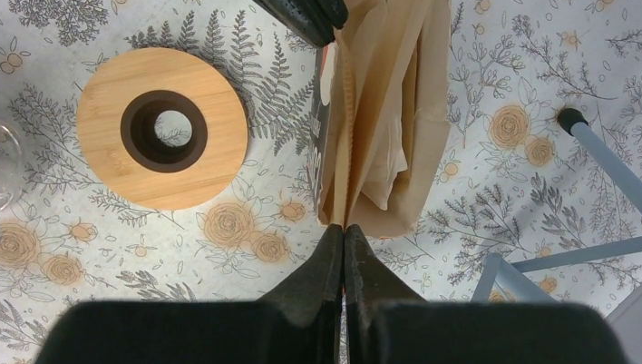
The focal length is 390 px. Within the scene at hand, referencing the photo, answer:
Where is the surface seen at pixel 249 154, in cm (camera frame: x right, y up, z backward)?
(-5.9, 2.3, -33.2)

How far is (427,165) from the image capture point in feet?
0.725

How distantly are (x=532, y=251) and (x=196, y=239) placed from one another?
1.056 ft

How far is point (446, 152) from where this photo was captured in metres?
0.347

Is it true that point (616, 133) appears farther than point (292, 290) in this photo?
Yes

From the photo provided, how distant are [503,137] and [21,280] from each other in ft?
1.425

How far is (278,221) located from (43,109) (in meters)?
0.200

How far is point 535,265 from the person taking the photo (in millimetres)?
315

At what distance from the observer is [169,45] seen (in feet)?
1.009

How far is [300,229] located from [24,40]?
0.824 ft

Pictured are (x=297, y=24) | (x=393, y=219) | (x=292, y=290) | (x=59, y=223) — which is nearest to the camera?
(x=292, y=290)

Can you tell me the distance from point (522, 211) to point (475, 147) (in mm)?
84

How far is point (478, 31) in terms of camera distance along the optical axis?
1.064 ft

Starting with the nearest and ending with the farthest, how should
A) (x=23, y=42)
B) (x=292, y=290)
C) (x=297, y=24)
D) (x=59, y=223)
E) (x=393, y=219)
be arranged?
(x=292, y=290) → (x=297, y=24) → (x=393, y=219) → (x=23, y=42) → (x=59, y=223)

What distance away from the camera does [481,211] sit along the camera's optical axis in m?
0.363

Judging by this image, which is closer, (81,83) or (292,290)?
(292,290)

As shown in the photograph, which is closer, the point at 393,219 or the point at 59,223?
the point at 393,219

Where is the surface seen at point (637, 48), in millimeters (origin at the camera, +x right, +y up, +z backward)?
(291, 123, -339)

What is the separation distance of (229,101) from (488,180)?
239mm

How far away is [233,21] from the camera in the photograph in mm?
307

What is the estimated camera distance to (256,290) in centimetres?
36.2

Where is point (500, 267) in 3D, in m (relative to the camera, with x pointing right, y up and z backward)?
(0.156, -0.074, -0.328)

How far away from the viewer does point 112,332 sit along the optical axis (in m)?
0.033
